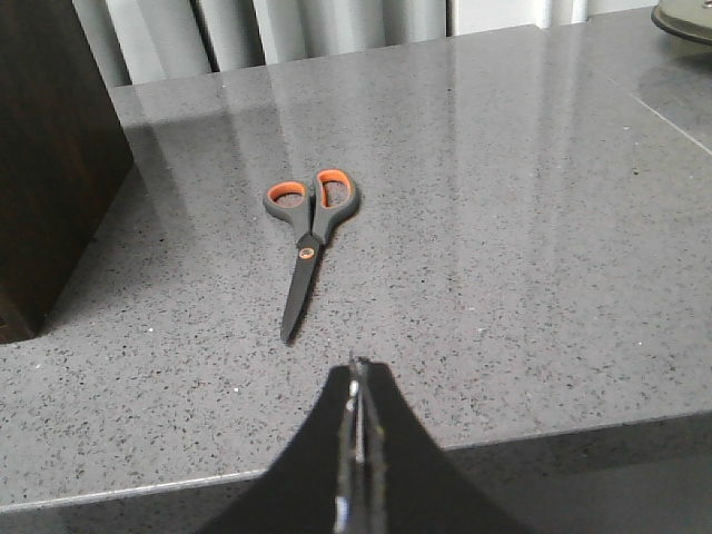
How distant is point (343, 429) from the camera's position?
0.283ft

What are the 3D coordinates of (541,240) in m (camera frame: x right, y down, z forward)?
(0.126, -0.010, 0.381)

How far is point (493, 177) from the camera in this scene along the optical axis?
0.46 m

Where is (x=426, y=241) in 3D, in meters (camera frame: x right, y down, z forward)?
(0.048, -0.010, 0.396)

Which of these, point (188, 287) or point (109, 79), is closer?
point (188, 287)

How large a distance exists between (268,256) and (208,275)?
0.148 ft

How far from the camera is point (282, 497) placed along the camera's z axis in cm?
6.9

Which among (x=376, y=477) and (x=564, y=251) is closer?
(x=376, y=477)

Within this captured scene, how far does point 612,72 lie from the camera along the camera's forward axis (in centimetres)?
60.9

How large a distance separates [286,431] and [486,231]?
0.673ft

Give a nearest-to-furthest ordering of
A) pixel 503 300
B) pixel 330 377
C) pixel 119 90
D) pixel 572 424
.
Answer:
pixel 330 377 → pixel 572 424 → pixel 503 300 → pixel 119 90

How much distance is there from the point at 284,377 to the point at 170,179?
295 millimetres

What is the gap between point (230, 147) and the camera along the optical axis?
0.57 metres

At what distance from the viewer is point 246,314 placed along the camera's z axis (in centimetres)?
35.5

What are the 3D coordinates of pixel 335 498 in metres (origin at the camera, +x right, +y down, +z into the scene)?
(-0.003, 0.030, 0.068)

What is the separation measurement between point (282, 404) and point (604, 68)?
542mm

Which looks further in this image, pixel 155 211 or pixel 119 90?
pixel 119 90

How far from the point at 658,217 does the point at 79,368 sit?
0.39 meters

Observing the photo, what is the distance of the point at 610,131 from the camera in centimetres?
49.7

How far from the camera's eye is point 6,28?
1.211ft

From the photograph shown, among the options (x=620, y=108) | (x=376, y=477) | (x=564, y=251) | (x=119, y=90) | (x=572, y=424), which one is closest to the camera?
(x=376, y=477)

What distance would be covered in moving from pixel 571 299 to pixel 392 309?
108 mm

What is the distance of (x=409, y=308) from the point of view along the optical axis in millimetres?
342
